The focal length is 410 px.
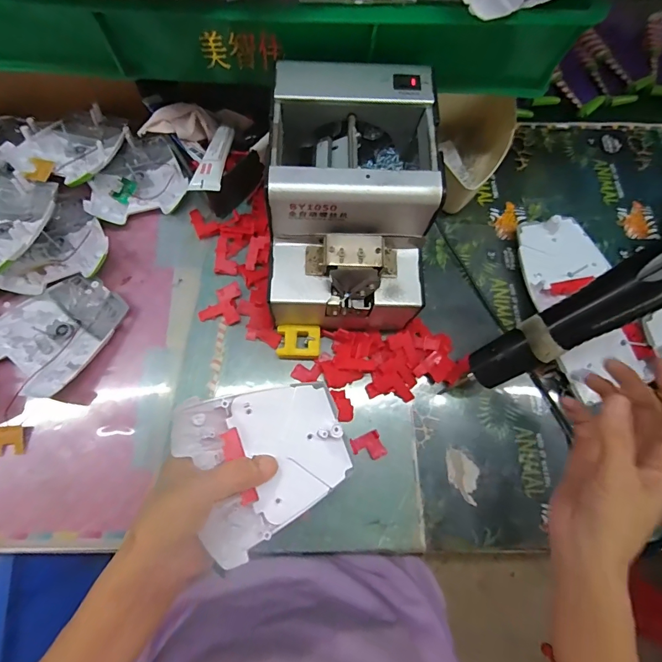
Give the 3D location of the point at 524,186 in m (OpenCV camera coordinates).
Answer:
(0.212, -0.161, 0.450)

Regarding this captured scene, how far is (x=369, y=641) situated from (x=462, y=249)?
1.184 ft

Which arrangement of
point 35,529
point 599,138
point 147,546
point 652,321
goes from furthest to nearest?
point 599,138 → point 652,321 → point 35,529 → point 147,546

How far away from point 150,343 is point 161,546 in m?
0.195

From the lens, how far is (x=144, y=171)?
0.418 meters

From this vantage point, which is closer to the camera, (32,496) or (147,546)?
(147,546)

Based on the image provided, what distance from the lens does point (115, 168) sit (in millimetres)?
413

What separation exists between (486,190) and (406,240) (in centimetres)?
17.3

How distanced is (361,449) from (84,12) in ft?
1.335

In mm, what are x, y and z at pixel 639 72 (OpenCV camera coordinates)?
(372, -315, 490)

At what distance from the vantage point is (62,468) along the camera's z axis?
1.152 ft

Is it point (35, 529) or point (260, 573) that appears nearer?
point (35, 529)

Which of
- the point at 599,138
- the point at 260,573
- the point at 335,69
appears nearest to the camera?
the point at 335,69

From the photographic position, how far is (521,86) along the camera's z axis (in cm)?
34.6

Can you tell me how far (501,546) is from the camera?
36.3 cm

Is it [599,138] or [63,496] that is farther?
[599,138]

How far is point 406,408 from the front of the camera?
15.15 inches

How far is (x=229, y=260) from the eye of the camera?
40.2 cm

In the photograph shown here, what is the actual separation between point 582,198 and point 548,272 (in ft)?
0.373

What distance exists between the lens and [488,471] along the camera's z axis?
0.376 m

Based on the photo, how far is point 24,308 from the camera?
36.7 cm

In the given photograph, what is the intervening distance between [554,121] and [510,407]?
13.55 inches

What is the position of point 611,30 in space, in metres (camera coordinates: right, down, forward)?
(0.343, -0.370, 0.492)
